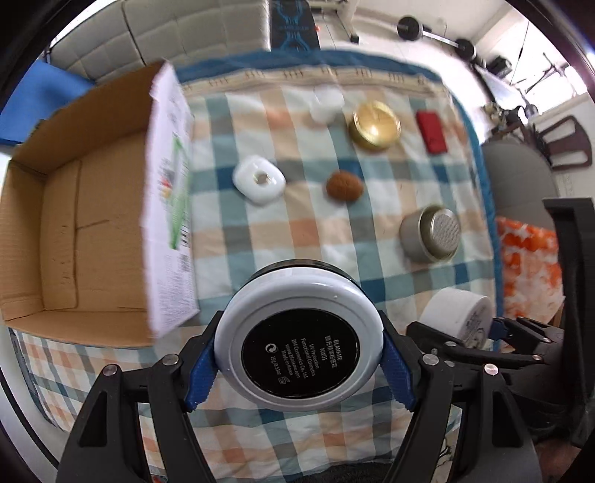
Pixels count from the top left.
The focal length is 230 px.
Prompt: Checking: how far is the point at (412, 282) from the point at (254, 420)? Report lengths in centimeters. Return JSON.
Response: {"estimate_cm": 23.5}

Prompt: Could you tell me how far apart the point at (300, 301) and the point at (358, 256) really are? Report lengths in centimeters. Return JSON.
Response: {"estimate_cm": 15.3}

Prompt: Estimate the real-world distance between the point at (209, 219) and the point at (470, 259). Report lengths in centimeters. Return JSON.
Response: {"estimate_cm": 31.9}

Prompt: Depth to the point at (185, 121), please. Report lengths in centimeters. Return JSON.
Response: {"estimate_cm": 18.2}

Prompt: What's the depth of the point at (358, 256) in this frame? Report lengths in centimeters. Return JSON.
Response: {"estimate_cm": 22.5}

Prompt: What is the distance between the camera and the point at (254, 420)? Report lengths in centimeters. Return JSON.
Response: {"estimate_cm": 20.1}

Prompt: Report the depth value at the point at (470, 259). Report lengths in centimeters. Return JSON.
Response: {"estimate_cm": 24.1}

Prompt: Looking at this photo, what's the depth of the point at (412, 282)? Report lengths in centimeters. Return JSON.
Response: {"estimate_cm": 23.0}

